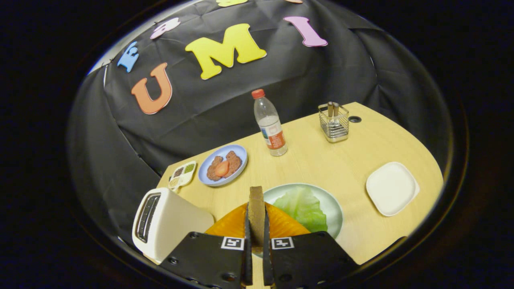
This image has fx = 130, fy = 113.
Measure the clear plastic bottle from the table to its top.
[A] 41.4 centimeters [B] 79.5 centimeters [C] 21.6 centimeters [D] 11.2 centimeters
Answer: [C]
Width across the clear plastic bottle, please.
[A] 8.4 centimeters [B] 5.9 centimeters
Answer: [B]
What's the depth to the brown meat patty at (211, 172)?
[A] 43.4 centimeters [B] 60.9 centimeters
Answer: [A]
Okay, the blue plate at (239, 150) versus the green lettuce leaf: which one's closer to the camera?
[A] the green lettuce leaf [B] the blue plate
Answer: [A]
